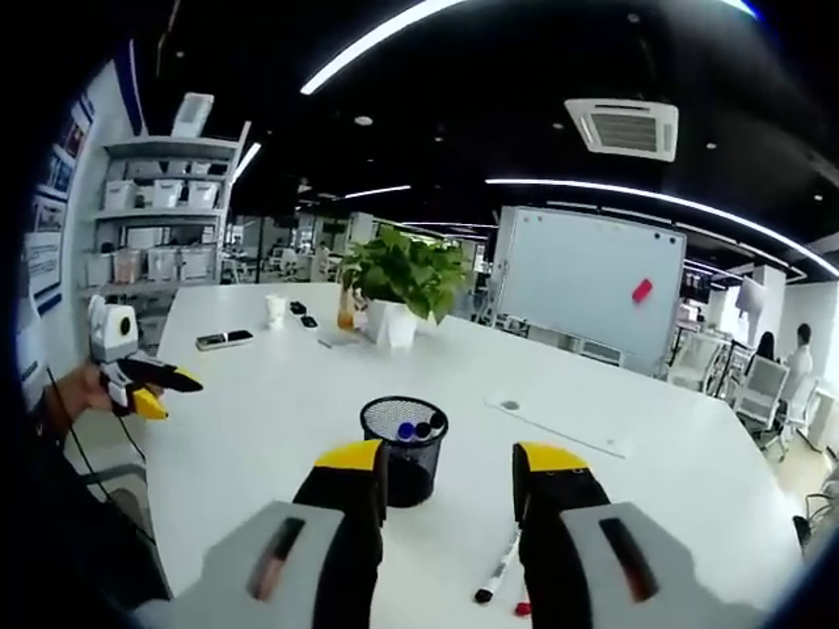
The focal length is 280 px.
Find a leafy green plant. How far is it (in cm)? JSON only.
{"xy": [400, 269], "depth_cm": 68.0}
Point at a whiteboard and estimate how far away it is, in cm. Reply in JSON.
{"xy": [578, 267], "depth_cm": 116.5}
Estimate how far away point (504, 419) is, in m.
0.464
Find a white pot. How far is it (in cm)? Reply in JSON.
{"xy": [391, 324], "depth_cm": 74.6}
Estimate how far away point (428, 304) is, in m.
0.718
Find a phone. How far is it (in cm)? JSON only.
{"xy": [237, 337], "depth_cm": 59.4}
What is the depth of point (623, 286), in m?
1.030
